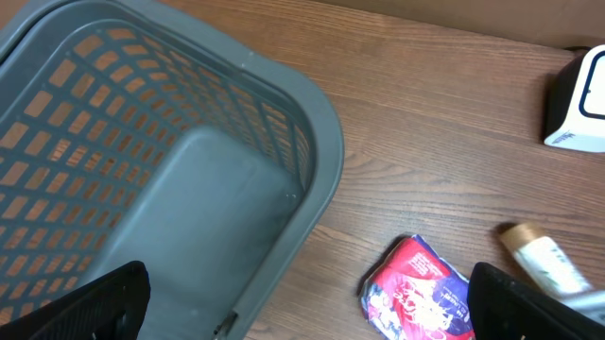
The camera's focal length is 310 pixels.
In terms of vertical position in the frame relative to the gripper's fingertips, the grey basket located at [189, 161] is further up.
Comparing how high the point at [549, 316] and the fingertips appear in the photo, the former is lower.
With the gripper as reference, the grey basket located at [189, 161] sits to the left.
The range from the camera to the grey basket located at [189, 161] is 486 millimetres.
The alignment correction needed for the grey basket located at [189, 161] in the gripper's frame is 181 millimetres to the left and 129 millimetres down.
